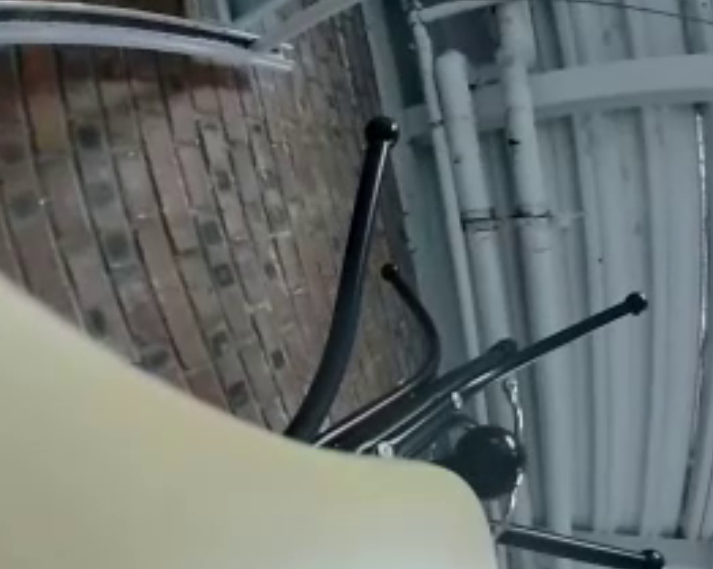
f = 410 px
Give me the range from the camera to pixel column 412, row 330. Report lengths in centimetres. 134.9
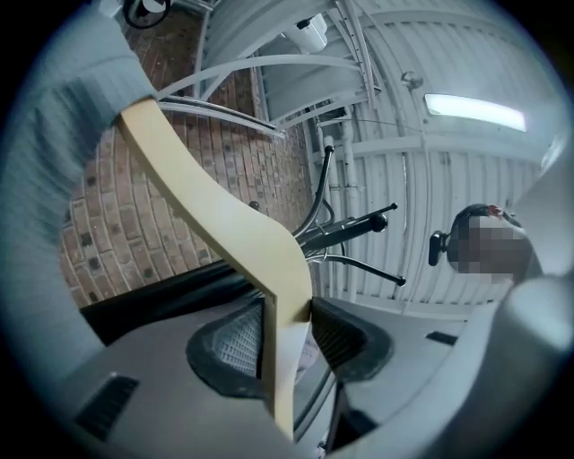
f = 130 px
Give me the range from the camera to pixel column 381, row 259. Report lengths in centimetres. 151.1
